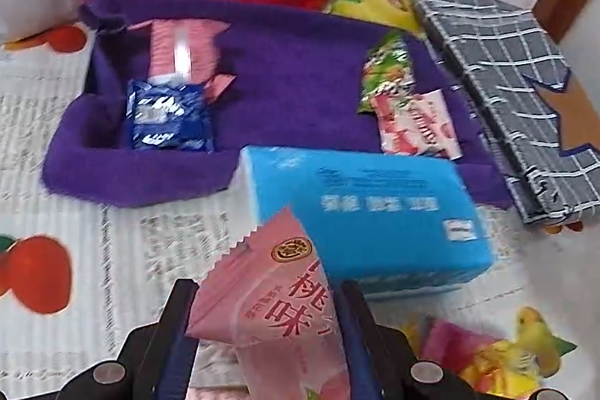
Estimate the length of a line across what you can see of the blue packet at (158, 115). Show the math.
Actual size ≈ 5.9 cm
Endpoints: (126, 114), (208, 117)
Apparent size = √((208 - 126)² + (117 - 114)²) = 82 px
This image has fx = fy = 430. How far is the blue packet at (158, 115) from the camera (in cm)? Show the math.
Distance from the camera = focal length × actual size / apparent size = 430 × 5.9 / 82 = 30.9 cm
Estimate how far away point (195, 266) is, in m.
0.257
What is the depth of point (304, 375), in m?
0.105
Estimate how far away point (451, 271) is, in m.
0.239
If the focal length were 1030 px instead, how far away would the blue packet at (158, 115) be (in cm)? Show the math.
Distance from the camera = focal length × actual size / apparent size = 1030 × 5.9 / 82 = 74.1 cm
